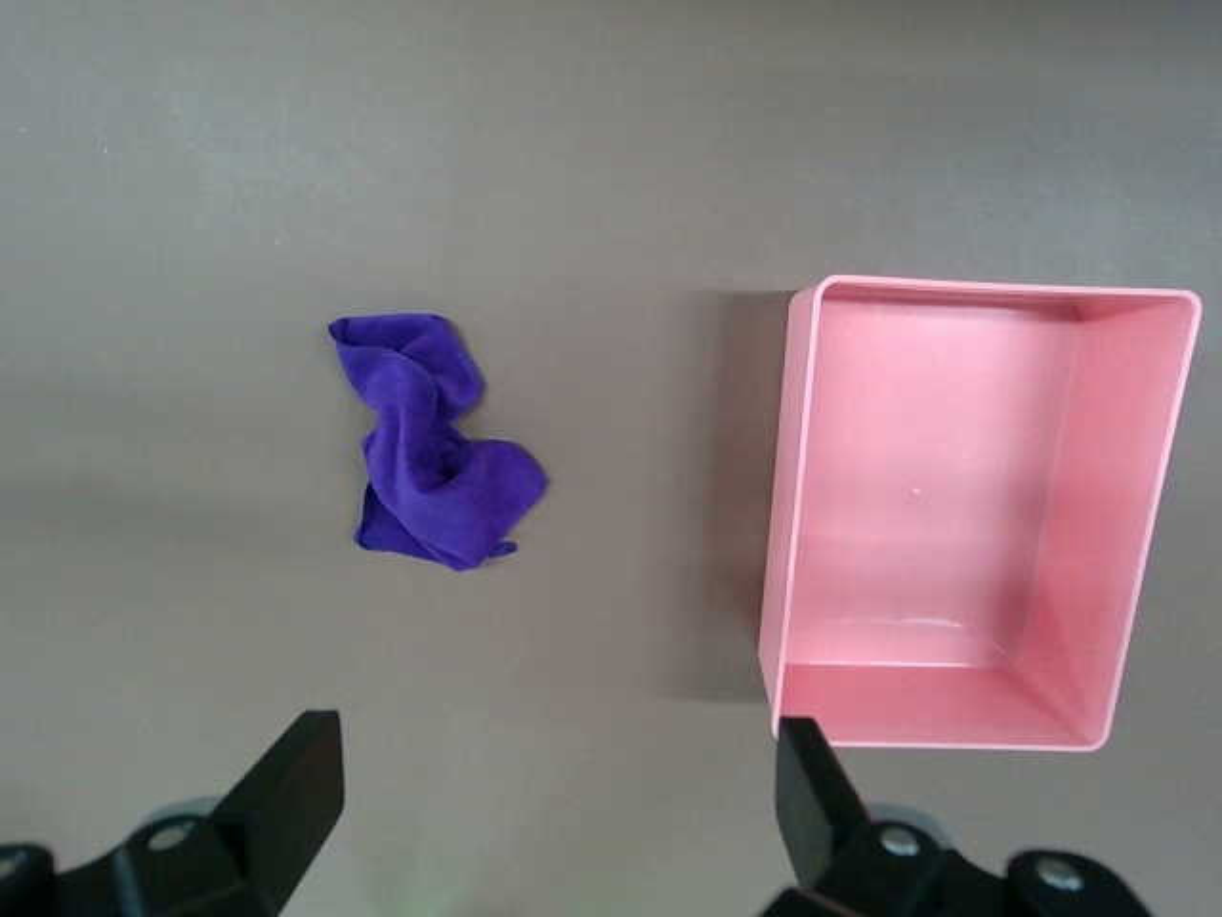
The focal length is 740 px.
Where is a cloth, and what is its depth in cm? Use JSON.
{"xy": [447, 495], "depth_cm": 50.8}
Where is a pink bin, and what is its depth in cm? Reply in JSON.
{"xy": [974, 447], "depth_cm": 56.6}
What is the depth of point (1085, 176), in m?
0.53
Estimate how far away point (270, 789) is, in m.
0.12
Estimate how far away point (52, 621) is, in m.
0.59
